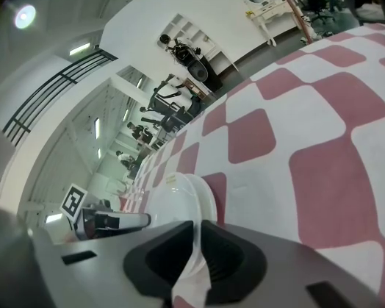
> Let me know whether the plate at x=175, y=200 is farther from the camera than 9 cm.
yes
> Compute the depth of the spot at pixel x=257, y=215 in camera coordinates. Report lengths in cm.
Looking through the camera, the spot at pixel x=257, y=215 is about 8.2 cm away.
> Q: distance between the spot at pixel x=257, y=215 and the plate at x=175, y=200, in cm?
The direct distance between the spot at pixel x=257, y=215 and the plate at x=175, y=200 works out to 11.2 cm.
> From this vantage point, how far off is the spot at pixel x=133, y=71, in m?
From the lens, the spot at pixel x=133, y=71 is about 3.560 m away.
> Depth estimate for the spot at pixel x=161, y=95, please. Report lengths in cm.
From the viewpoint of this photo, the spot at pixel x=161, y=95 is 227.0 cm away.
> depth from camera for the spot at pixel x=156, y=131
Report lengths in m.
Relative to the camera, the spot at pixel x=156, y=131 sits at a depth of 3.001 m.
